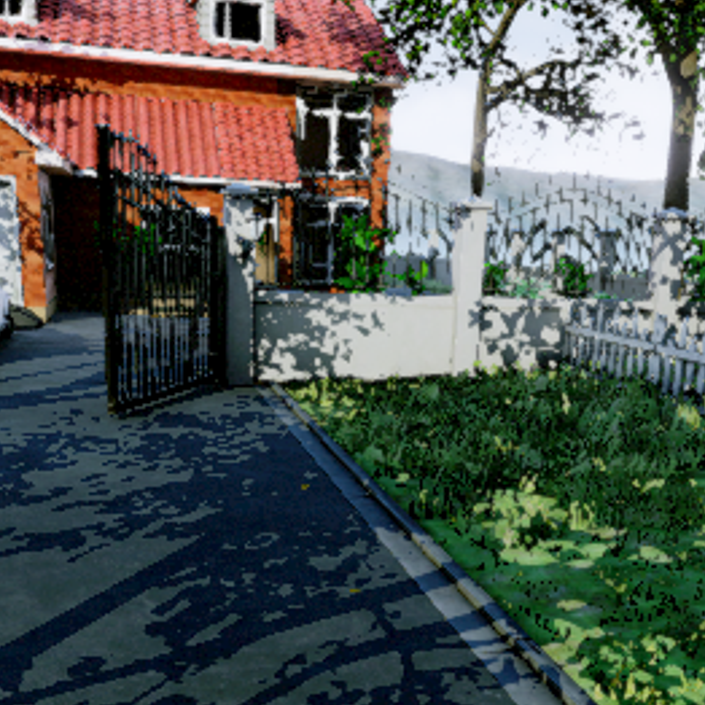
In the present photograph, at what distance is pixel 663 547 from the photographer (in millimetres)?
5673

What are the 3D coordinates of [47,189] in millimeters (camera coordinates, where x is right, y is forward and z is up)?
(-6824, 20315, 3474)

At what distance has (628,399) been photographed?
10012mm

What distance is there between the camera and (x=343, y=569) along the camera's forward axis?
207 inches

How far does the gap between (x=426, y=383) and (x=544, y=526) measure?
6.41 meters

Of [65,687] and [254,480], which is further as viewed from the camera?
[254,480]

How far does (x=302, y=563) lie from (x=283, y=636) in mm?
1040

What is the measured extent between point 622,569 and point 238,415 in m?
5.51

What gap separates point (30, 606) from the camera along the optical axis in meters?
4.56

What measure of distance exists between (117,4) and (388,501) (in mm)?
22791

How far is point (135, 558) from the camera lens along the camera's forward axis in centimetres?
532

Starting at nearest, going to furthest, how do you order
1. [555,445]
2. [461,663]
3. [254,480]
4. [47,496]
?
[461,663] → [47,496] → [254,480] → [555,445]

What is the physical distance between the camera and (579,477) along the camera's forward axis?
23.2 ft

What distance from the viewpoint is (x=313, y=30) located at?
87.2ft

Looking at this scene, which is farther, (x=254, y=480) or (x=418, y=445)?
(x=418, y=445)

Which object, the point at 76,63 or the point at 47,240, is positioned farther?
the point at 76,63

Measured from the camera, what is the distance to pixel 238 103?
24.9 metres

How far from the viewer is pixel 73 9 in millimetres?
24798

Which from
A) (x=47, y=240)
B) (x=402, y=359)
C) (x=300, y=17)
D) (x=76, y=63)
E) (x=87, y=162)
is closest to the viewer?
(x=402, y=359)

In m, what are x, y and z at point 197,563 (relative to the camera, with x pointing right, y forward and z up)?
(-0.96, 5.26, -1.34)

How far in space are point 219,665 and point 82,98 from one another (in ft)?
73.0

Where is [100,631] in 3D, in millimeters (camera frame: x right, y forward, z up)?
(-1284, 4289, -1444)

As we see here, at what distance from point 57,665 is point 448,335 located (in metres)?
9.44
